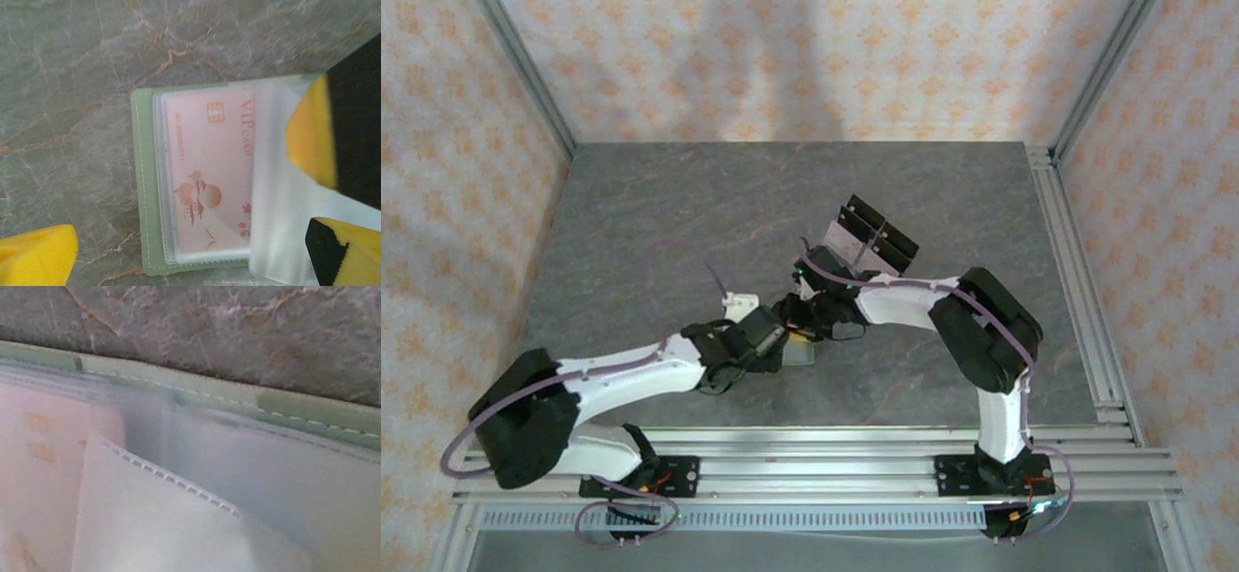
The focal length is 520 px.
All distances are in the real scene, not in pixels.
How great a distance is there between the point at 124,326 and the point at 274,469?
4.2 centimetres

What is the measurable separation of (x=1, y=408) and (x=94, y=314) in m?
0.034

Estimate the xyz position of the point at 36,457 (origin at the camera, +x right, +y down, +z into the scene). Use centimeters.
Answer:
(-3.7, 0.7, 12.0)

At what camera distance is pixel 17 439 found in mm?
122

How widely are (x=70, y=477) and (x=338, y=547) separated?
0.195ft

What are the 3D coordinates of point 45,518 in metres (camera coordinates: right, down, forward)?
(-0.036, 0.022, 0.126)

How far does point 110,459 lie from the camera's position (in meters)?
0.098

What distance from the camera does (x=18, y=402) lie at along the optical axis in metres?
0.117

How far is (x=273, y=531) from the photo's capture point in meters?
0.090

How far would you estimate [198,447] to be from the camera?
9.5 centimetres

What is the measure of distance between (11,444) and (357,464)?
0.272ft

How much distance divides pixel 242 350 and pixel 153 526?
0.037 m

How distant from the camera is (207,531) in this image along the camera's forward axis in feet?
0.309

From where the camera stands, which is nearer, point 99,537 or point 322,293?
point 322,293

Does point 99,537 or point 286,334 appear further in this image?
point 99,537

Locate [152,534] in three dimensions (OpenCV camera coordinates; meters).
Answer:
(-0.007, 0.020, 0.098)

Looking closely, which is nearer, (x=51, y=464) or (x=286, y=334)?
(x=286, y=334)

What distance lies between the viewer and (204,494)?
0.093 m

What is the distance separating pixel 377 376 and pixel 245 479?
2.8 centimetres

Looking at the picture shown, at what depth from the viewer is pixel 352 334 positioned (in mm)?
76

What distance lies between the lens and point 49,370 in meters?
0.114
